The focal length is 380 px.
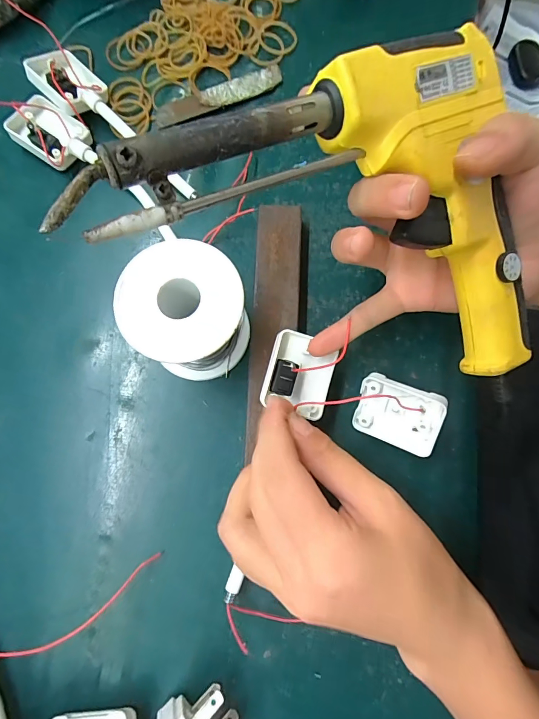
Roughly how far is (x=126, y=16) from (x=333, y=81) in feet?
0.972

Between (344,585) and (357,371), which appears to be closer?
(344,585)

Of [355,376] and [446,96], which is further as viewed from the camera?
[355,376]

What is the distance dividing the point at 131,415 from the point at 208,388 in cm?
5.2

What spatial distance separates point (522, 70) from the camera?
70.0cm

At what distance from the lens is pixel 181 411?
0.249 m

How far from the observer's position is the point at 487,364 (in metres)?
0.183

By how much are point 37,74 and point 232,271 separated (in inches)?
9.03

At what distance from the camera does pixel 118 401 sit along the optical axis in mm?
249

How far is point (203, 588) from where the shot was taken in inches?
8.94

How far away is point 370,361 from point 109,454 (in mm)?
178

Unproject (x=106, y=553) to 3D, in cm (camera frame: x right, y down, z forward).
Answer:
(-9.9, 11.7, 23.1)

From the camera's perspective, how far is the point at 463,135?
159mm

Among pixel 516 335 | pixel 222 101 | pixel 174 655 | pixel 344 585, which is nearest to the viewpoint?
pixel 344 585

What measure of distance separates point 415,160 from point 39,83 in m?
0.283

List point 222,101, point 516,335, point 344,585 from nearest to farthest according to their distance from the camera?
point 344,585 → point 516,335 → point 222,101

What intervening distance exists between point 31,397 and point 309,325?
0.189 m

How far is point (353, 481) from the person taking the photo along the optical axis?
17.3 centimetres

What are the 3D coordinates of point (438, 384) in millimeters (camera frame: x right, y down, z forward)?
(109, 16, 248)

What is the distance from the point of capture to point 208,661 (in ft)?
0.722

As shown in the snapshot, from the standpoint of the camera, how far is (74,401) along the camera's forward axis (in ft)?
0.815

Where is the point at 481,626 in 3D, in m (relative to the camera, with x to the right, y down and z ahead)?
(0.090, 0.113, 0.162)

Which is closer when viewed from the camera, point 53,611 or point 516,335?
point 516,335
